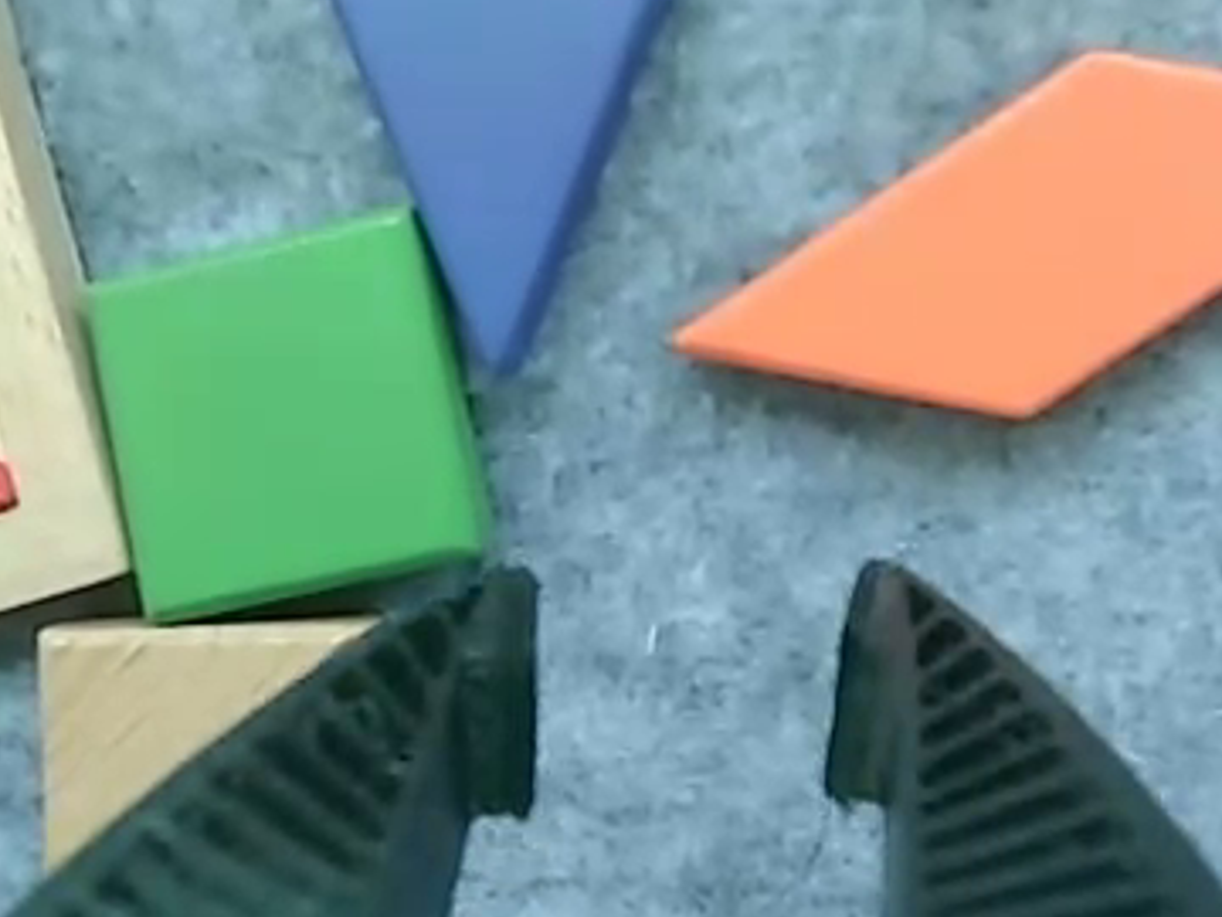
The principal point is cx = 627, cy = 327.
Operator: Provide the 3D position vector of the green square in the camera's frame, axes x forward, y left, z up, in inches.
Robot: (6.1, 1.4, -0.3)
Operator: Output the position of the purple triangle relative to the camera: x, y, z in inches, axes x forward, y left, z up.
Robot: (6.1, 0.6, 1.2)
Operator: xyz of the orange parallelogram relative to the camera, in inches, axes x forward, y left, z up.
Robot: (5.9, -1.7, 0.4)
